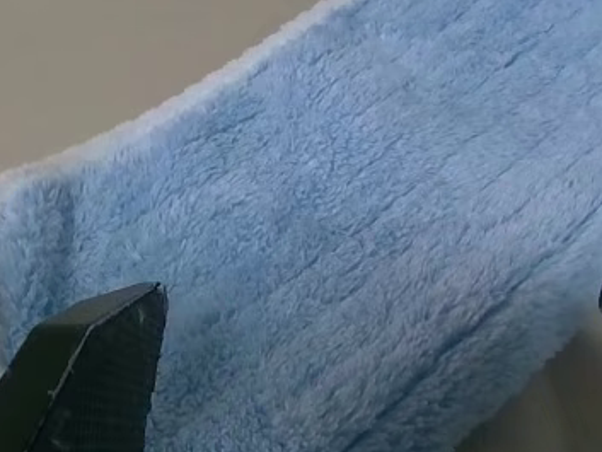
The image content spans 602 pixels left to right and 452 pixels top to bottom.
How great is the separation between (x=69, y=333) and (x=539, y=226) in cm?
8.7

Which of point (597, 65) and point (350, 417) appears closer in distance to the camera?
point (350, 417)

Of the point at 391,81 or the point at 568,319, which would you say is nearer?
the point at 568,319

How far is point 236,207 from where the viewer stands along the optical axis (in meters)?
0.14

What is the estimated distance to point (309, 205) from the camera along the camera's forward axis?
13.4cm

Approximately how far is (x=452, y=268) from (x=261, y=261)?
0.04 m

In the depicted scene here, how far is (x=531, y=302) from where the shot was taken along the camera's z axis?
11.5cm

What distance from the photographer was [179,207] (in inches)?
5.32

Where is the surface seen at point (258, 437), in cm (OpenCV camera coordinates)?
(-0.6, 3.2, 10.0)

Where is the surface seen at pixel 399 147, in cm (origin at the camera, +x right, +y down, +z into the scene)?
(2.1, -1.7, 14.3)

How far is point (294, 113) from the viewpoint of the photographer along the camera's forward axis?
0.15m

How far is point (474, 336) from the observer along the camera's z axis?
0.364 feet

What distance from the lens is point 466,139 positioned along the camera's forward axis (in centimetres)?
14.4

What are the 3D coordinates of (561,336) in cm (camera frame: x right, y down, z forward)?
(4.5, 1.9, 11.5)

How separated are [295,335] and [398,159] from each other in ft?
0.16

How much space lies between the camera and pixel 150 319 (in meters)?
0.09

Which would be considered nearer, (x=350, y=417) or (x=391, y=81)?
(x=350, y=417)

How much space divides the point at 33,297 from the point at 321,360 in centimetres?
5.2

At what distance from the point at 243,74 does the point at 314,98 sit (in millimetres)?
20

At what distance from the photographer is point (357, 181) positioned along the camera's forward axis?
5.41 inches
